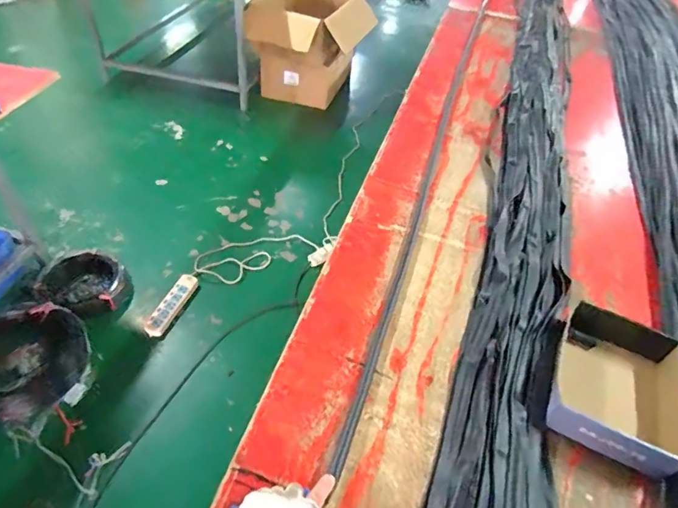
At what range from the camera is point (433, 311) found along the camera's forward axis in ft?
2.94

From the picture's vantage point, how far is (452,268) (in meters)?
0.98

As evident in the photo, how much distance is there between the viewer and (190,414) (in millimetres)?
1421

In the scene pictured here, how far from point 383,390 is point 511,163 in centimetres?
78.0

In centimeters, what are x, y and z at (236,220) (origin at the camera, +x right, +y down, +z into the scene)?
(-50.2, -16.5, 212.9)

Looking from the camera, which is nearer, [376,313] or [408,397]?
[408,397]

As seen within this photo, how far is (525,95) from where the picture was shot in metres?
1.55

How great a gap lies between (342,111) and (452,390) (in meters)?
2.36

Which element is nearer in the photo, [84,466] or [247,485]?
[247,485]

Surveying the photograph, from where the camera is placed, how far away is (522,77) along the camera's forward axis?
1.65 meters

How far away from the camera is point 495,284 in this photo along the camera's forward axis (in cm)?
91.5

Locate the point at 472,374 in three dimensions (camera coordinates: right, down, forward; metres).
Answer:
(0.232, 0.212, 0.790)

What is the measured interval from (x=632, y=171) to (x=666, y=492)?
0.95 meters

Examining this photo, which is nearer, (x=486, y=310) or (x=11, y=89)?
(x=486, y=310)

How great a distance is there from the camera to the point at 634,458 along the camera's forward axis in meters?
0.70

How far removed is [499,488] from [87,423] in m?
1.29

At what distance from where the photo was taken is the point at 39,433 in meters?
1.34

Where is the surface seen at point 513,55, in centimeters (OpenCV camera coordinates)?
(68.9, -78.9, 180.1)

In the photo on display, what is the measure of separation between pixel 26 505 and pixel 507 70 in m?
2.13

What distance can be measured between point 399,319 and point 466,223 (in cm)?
35.3

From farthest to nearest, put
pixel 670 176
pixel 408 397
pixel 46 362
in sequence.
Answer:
pixel 46 362 > pixel 670 176 > pixel 408 397

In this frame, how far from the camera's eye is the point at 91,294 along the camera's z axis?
5.628ft

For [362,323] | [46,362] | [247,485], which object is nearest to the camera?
[247,485]
